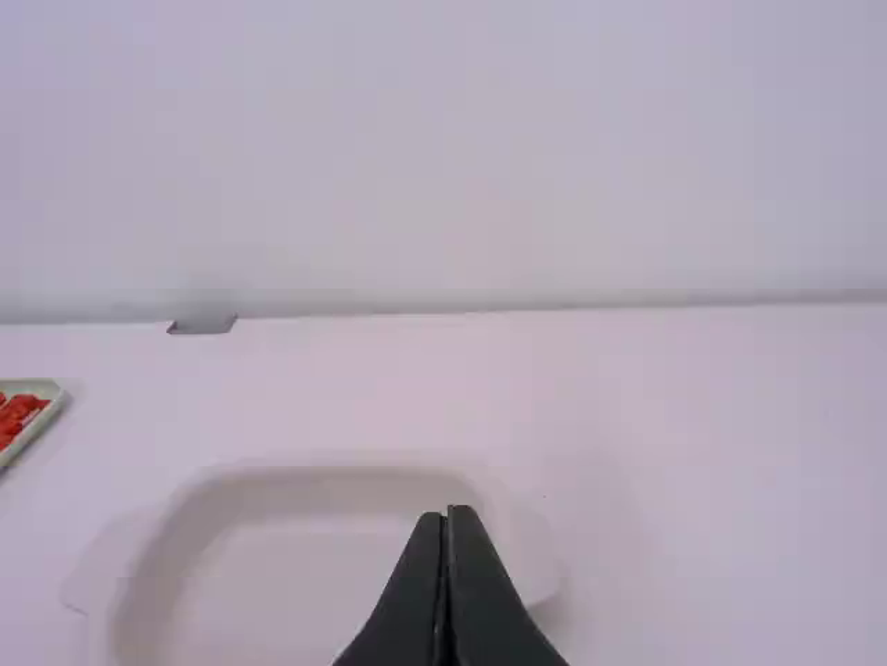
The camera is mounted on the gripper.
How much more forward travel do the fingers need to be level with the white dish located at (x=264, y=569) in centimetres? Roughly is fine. approx. 15 centimeters
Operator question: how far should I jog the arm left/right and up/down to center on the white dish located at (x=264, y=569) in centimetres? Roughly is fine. left by 11 centimeters, down by 18 centimeters
